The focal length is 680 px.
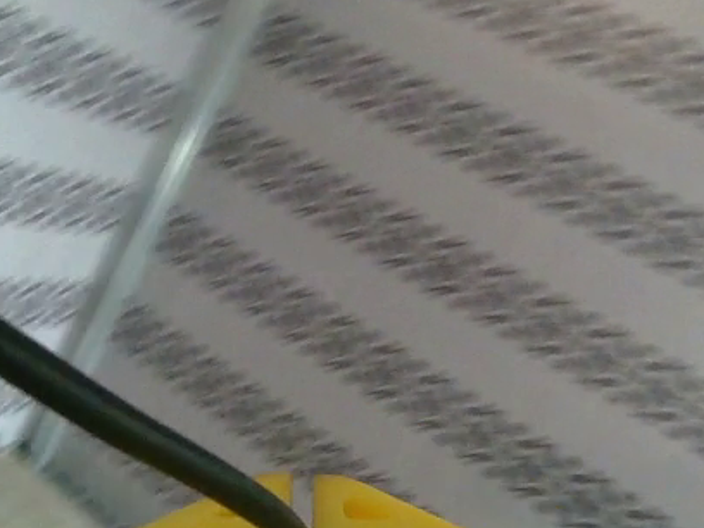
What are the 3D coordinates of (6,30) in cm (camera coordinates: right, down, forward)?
(-29.4, -19.9, 55.3)

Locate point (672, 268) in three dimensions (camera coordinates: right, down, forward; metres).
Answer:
(0.303, 0.004, 0.669)

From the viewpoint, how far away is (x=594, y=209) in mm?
690

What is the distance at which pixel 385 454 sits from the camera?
2.480 feet

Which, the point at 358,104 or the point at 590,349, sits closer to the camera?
the point at 590,349

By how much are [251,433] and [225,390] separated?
0.06 meters

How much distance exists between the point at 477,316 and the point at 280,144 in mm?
298

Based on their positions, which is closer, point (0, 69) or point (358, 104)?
point (0, 69)

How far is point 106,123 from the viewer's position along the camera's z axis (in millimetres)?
716

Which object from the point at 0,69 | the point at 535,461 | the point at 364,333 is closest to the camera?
the point at 0,69

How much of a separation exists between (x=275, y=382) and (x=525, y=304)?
297 millimetres

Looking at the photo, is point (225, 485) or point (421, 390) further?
point (421, 390)

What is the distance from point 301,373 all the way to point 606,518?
348mm

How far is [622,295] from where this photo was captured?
0.68 meters

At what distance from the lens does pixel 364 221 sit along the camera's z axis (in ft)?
2.50

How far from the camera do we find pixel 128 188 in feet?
2.65

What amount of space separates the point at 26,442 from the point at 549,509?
657mm

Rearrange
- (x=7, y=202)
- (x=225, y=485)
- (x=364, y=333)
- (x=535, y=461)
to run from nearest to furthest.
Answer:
(x=225, y=485), (x=7, y=202), (x=535, y=461), (x=364, y=333)

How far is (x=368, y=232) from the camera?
2.499ft

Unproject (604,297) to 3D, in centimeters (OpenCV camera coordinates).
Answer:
(24.7, 3.3, 68.8)

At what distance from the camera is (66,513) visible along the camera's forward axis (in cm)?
77.8

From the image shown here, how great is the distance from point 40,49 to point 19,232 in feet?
0.65

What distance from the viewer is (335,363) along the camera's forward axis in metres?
0.77
